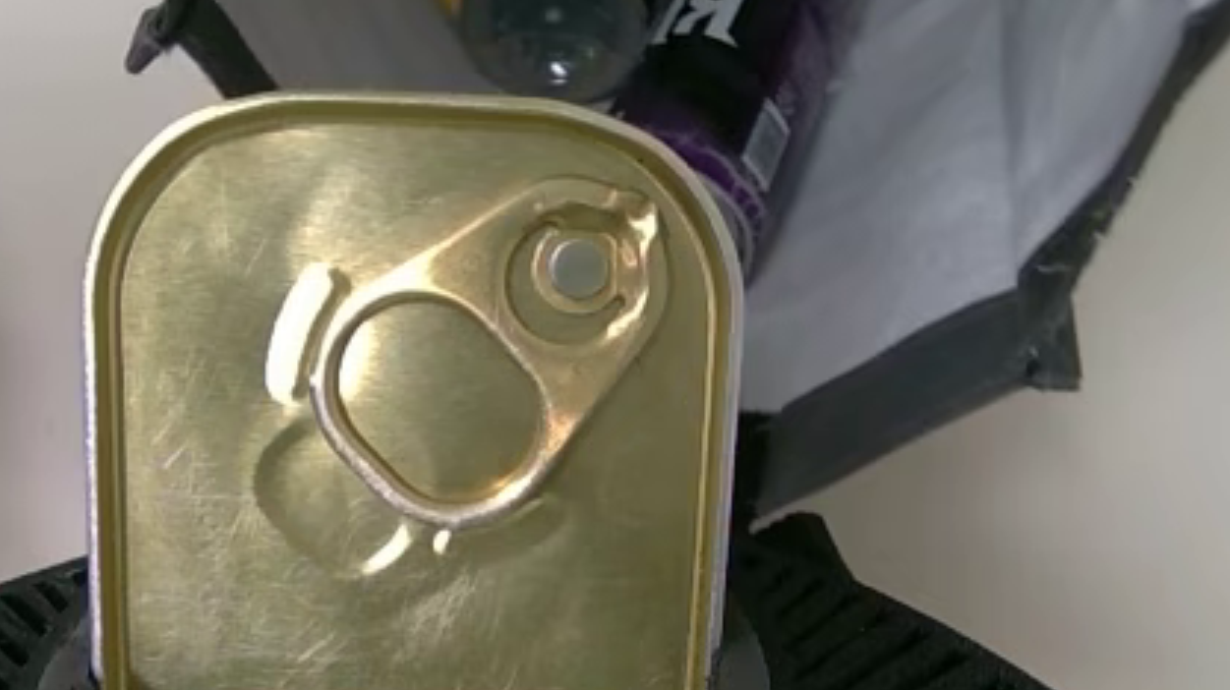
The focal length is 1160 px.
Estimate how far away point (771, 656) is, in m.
0.10
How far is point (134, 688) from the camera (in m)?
0.10
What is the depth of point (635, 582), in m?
0.10
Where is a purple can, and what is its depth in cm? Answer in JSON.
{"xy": [730, 84], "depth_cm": 31.7}
